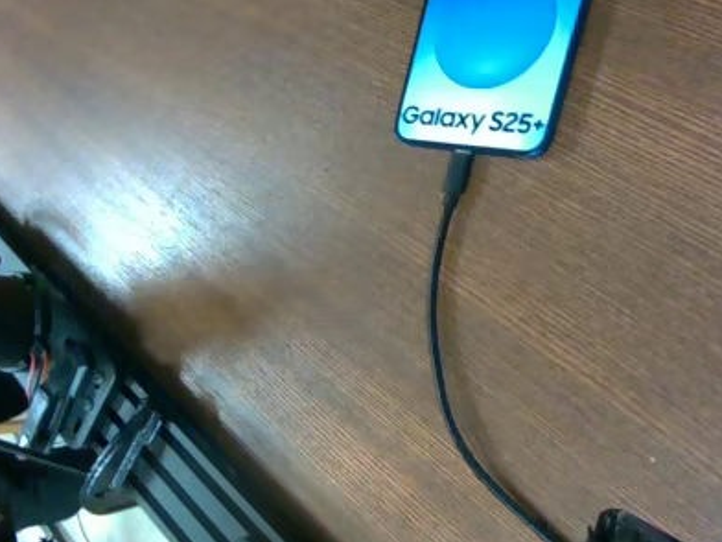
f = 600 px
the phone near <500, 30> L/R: right
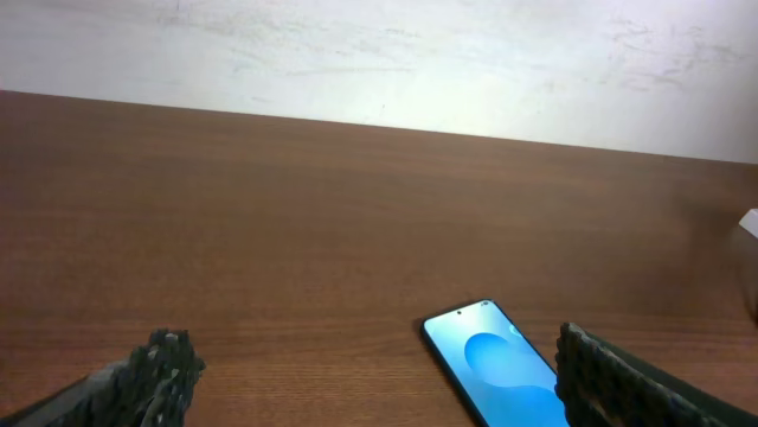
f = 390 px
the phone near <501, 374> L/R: right
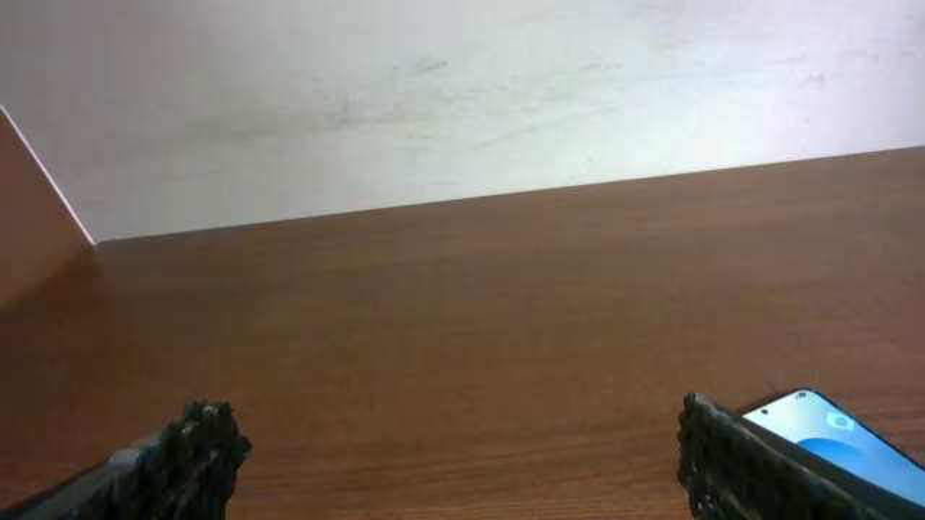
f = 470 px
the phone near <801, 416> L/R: right
